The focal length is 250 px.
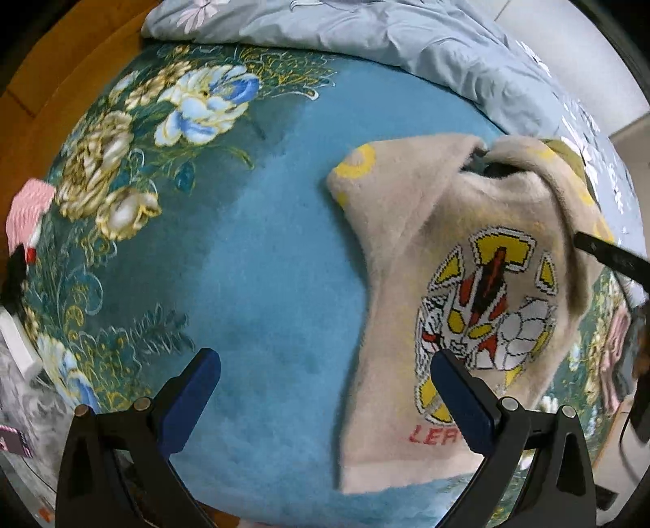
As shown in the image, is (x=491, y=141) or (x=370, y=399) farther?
(x=491, y=141)

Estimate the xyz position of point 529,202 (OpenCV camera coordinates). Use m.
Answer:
(0.208, -0.077, 0.181)

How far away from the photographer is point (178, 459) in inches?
8.87

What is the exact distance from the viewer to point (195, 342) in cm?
25.3

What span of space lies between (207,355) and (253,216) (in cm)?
21.3

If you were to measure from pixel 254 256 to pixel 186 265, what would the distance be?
0.278 feet

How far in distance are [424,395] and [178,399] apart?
0.268 meters

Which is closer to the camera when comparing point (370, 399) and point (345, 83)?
point (370, 399)

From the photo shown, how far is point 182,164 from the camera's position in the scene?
0.913 feet

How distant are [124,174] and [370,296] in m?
0.401

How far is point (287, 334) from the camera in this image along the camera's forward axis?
26.6cm

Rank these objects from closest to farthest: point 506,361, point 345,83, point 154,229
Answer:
point 506,361 < point 154,229 < point 345,83

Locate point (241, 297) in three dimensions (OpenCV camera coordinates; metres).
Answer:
(-0.092, 0.021, 0.266)

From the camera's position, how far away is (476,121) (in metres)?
0.328

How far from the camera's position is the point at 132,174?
269mm

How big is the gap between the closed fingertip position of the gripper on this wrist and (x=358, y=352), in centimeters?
15.3

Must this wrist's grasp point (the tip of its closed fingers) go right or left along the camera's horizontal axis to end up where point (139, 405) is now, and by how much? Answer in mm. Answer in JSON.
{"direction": "left", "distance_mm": 61}

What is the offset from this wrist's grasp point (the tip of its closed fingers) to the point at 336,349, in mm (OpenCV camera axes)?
(15, 44, 139)

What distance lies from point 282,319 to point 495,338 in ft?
0.802

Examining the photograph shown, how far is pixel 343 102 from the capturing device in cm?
30.8

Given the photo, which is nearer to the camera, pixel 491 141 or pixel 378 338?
pixel 378 338

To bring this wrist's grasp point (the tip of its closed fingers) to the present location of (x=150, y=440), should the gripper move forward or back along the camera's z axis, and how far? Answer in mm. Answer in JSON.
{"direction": "back", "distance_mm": 85}

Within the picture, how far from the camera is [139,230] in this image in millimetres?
263

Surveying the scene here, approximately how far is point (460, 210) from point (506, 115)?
33.8 centimetres

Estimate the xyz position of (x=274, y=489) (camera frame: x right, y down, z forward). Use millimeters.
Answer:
(-65, 276, 235)

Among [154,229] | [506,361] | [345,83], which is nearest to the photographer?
[506,361]

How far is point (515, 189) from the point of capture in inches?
7.71
